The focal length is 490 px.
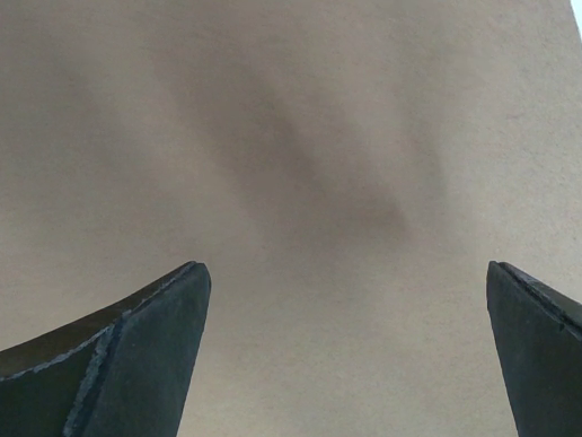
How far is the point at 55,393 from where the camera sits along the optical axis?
7.7cm

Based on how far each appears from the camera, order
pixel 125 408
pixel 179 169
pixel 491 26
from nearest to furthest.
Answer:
1. pixel 125 408
2. pixel 491 26
3. pixel 179 169

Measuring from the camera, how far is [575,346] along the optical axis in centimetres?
8.7

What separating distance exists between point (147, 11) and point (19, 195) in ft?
0.266

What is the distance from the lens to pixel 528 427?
112 mm

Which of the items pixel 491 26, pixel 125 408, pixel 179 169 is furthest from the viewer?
pixel 179 169

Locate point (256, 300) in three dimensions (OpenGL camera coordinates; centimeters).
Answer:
(-1.3, -3.3, -19.9)

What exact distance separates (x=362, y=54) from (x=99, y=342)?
115 mm

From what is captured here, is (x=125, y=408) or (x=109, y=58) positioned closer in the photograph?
(x=125, y=408)

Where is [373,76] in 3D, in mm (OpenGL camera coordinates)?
(28, 47, -159)

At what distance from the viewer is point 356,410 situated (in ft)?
0.726

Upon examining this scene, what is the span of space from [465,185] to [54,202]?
0.489 ft

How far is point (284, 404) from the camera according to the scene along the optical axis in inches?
8.71

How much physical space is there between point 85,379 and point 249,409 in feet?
0.495

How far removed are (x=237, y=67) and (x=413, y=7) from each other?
0.060m

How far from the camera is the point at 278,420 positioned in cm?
22.5

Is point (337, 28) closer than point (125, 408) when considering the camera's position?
No

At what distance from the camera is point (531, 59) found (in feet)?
0.507

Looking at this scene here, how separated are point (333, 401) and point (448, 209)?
103 mm

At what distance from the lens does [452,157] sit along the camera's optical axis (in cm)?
17.0

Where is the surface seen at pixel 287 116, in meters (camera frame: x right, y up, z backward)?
(-0.001, 0.035, -0.167)

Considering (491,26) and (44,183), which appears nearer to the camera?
(491,26)

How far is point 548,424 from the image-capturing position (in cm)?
10.0
